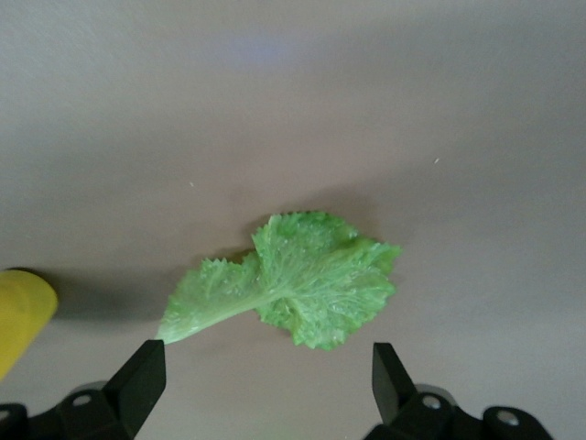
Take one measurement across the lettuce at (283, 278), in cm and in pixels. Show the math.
Physical size ≈ 14.5 cm
Edges: (185, 275), (390, 283)
Apparent size = √((390 - 185)² + (283 - 275)²) = 205 px
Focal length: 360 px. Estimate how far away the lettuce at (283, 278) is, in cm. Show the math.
Depth = focal length · physical size / apparent size = 360 · 14.5 / 205 = 25.5 cm
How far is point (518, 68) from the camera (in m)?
0.204
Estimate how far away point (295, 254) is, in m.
0.241
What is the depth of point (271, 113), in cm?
20.6
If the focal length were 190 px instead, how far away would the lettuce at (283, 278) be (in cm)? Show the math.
Depth = focal length · physical size / apparent size = 190 · 14.5 / 205 = 13.4 cm
